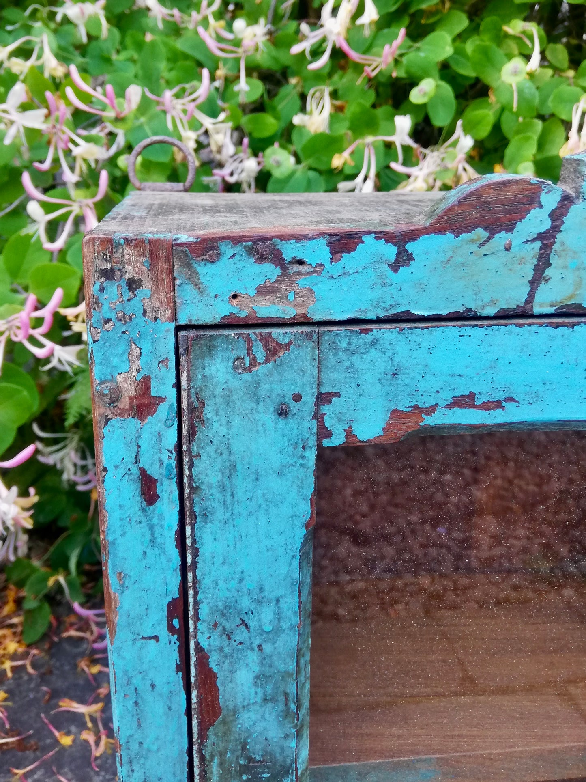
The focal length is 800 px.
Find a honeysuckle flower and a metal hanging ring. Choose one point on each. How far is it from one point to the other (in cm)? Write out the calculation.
Honeysuckle flower: at (58, 138), depth ≈ 42.7 cm
Metal hanging ring: at (162, 184), depth ≈ 42.1 cm
Offset across the image ≈ 6.2 cm
Depth offset = 42.7 - 42.1 = 0.6 cm
Distance = √(offset across the image² + depth offset²) = √(6.2² + 0.6²) = 6.2 cm
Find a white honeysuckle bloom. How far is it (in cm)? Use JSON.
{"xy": [440, 164], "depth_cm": 44.5}
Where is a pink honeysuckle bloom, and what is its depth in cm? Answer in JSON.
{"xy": [60, 213], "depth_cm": 42.0}
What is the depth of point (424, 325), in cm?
27.1
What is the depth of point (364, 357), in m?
0.27
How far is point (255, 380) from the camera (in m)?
0.27
